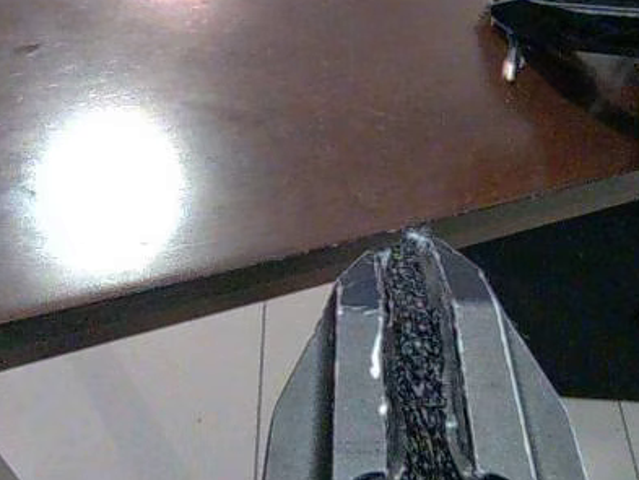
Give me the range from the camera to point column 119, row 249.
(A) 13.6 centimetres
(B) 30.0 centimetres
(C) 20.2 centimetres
C
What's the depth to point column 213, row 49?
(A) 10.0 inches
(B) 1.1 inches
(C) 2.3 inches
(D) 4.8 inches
A
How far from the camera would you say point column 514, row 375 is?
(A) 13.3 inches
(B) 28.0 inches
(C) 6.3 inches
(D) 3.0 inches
D
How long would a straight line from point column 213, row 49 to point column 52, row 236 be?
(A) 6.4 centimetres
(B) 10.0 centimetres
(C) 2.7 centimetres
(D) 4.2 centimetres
B
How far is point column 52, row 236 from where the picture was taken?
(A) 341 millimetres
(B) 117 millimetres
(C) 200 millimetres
C
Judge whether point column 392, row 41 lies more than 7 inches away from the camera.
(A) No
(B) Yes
B
